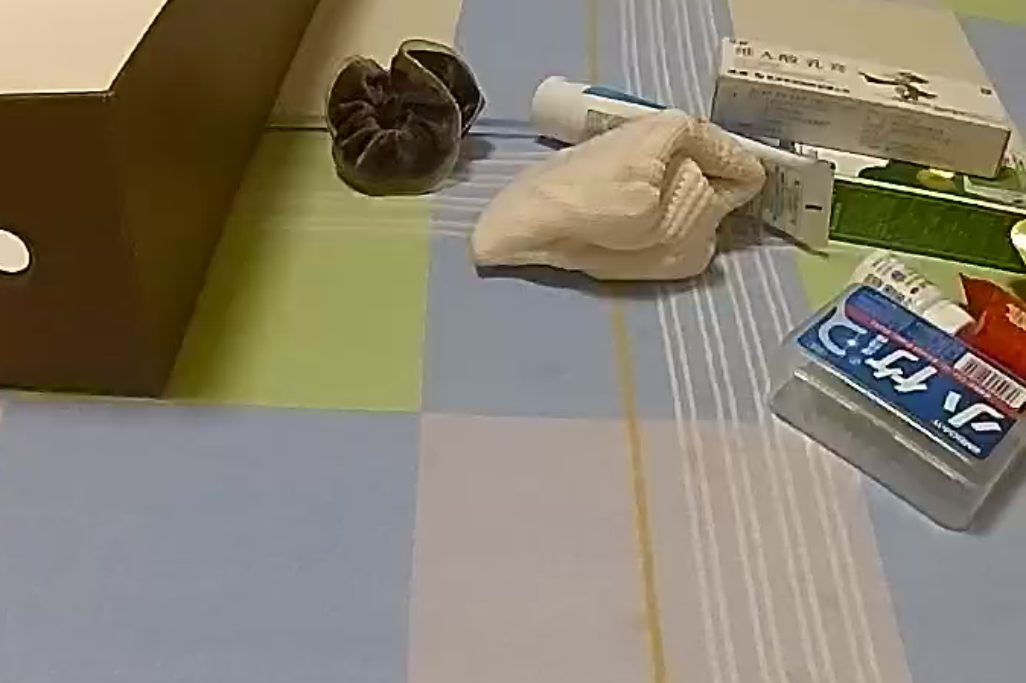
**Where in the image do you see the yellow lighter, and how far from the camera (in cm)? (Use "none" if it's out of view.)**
none

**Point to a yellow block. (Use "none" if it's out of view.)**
none

